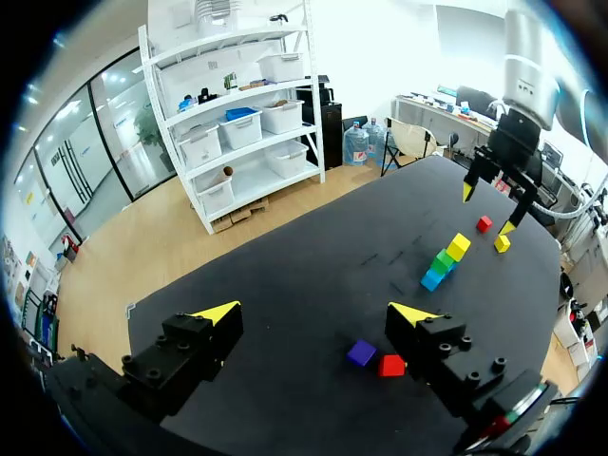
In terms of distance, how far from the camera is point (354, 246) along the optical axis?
0.391 m

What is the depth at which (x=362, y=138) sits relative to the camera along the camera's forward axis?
1827 millimetres

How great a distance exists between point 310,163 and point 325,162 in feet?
0.630

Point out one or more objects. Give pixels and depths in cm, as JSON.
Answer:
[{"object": "purple cube", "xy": [361, 353], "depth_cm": 22.5}]

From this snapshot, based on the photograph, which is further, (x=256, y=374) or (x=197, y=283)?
(x=197, y=283)

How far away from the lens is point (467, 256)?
0.343m

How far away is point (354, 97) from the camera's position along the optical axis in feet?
6.438

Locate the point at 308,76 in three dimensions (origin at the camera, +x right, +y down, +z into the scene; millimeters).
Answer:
(-36, -1170, 1170)

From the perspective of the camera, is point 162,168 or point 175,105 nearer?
point 175,105

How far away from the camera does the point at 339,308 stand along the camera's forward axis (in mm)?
305

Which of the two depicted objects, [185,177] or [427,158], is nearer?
[427,158]

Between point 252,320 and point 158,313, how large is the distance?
0.221 m

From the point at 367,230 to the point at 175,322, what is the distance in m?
0.399

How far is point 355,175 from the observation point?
192.2 cm

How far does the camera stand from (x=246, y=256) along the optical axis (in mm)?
392

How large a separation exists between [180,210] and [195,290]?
1.902 m

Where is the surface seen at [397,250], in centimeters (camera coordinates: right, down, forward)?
(16.9, 3.6, 37.6)

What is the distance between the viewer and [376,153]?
1.962 m
